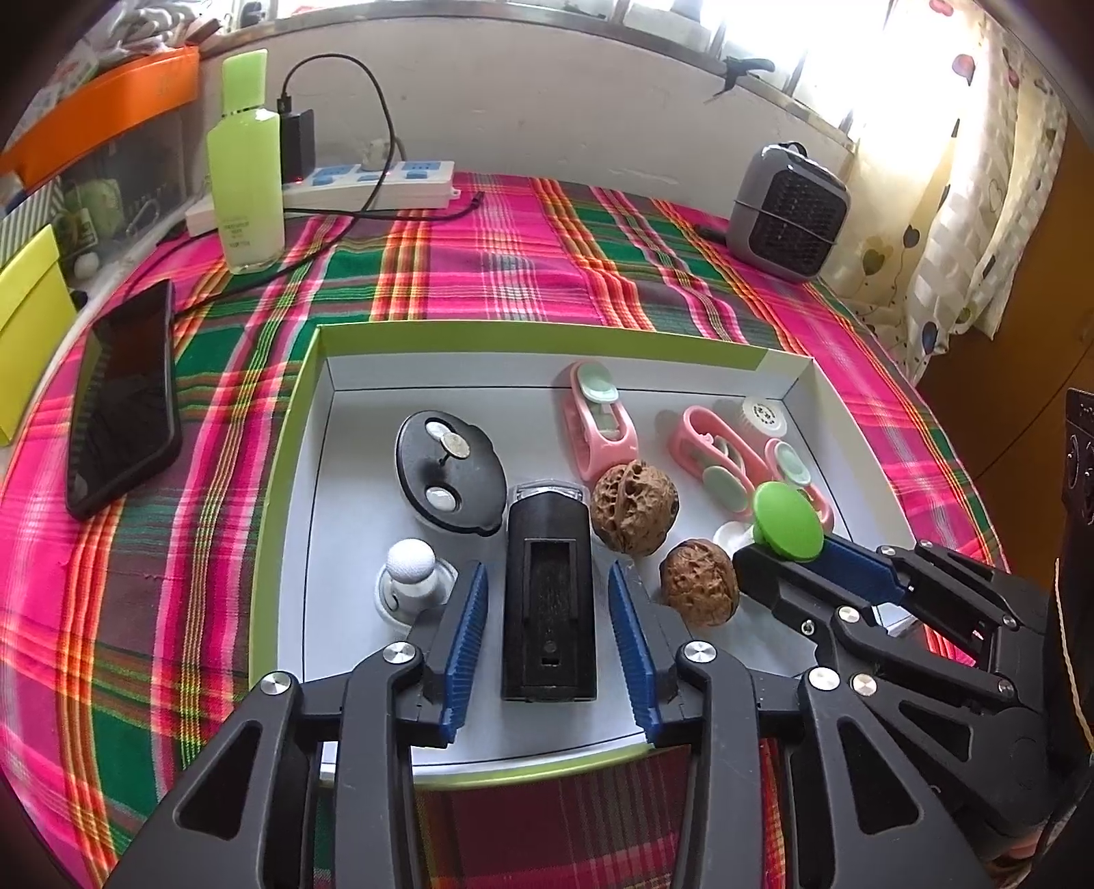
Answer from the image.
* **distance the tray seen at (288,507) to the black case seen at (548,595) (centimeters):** 8
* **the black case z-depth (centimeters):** 11
